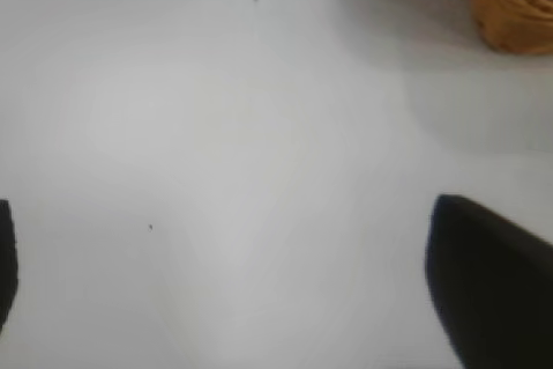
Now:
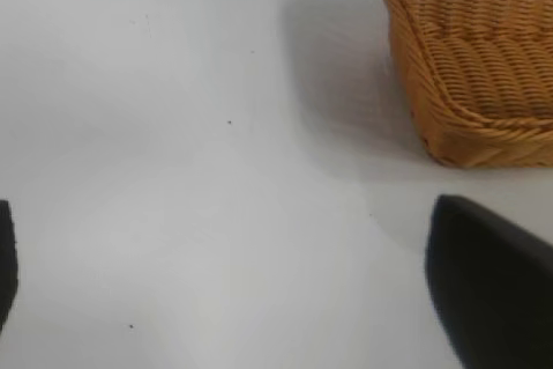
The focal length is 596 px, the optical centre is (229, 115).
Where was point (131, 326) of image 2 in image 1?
[150, 226]
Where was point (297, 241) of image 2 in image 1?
[327, 137]
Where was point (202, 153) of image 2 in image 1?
[225, 33]
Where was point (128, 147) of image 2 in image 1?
[142, 25]
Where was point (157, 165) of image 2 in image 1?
[174, 48]
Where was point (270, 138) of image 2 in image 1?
[302, 16]
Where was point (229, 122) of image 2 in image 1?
out of view
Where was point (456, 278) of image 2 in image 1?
on the gripper
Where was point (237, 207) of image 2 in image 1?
[262, 98]
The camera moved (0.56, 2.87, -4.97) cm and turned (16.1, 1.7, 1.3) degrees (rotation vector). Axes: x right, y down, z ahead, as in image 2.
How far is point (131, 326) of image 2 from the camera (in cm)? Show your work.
Same point in image 1: (150, 226)
Lens distortion: small
Without the rotation = (150, 226) rotated by (-16.1, -1.7, -1.3) degrees = (128, 417)
Shift in y = 417 - 326 = 91 px
Pixels from centre = 417 - 115 = 302 px
Depth = (focal length * move down - pixels from centre * move ahead) / shift = (596 * 2.87 - 302 * (-4.97)) / 91 = (1710.52 - (-1500.94)) / 91 = 3211.46 / 91 = 35.3 cm
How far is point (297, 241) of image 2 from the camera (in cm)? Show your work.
Same point in image 1: (327, 137)
Lens distortion: small
Without the rotation = (327, 137) rotated by (-16.1, -1.7, -1.3) degrees = (316, 308)
Shift in y = 308 - 241 = 67 px
Pixels from centre = 308 - 115 = 193 px
Depth = (focal length * move down - pixels from centre * move ahead) / shift = (596 * 2.87 - 193 * (-4.97)) / 67 = (1710.52 - (-959.21)) / 67 = 2669.73 / 67 = 39.8 cm
